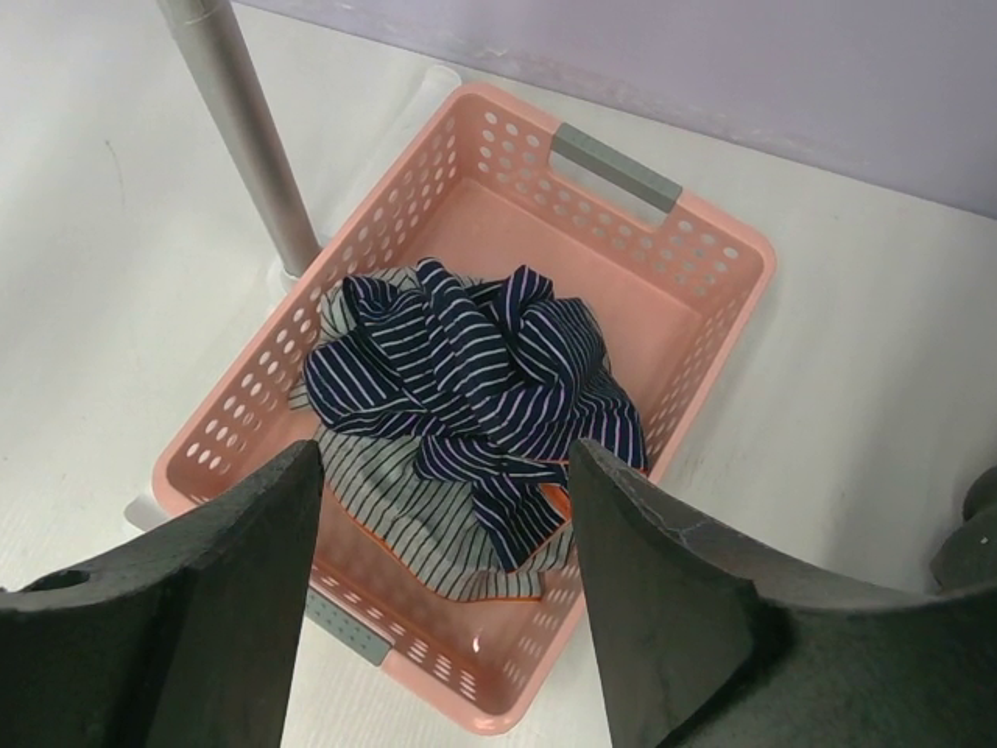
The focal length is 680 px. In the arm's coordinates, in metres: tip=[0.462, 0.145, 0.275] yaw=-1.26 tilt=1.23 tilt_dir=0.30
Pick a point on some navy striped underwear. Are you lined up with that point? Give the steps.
Navy striped underwear: pixel (479, 374)
Where the gripper would land if lowered straight down: (435, 547)
Offset right in the picture ≈ 0.018 m
Offset up in the picture ≈ 0.063 m
Picture right, in the arm's axes = (cos(yaw), sin(yaw)) = (cos(-1.26), sin(-1.26)) = (0.306, -0.952)
Picture up, in the arm's axes = (-sin(yaw), cos(yaw)) = (0.952, 0.306)
Move = offset right · picture right + offset up · picture up = 0.018 · (0.306, -0.952) + 0.063 · (0.952, 0.306) = (0.065, 0.002) m
Goal = tip + move = (0.462, 0.145) + (0.065, 0.002) = (0.527, 0.147) m
Length of the move = √(0.065² + 0.002²) = 0.065 m
Lined up (within 0.02 m)? 0.065 ≥ 0.02, so no
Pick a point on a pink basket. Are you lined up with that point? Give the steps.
Pink basket: pixel (665, 250)
Where the gripper would land if lowered straight down: (435, 547)
Offset right in the picture ≈ 0.140 m
Offset up in the picture ≈ 0.177 m
Picture right, in the arm's axes = (cos(yaw), sin(yaw)) = (cos(-1.26), sin(-1.26)) = (0.306, -0.952)
Picture up, in the arm's axes = (-sin(yaw), cos(yaw)) = (0.952, 0.306)
Move = offset right · picture right + offset up · picture up = 0.140 · (0.306, -0.952) + 0.177 · (0.952, 0.306) = (0.211, -0.079) m
Goal = tip + move = (0.462, 0.145) + (0.211, -0.079) = (0.673, 0.066) m
Length of the move = √(0.211² + (-0.079)²) = 0.225 m
Lined up (within 0.02 m)? 0.225 ≥ 0.02, so no
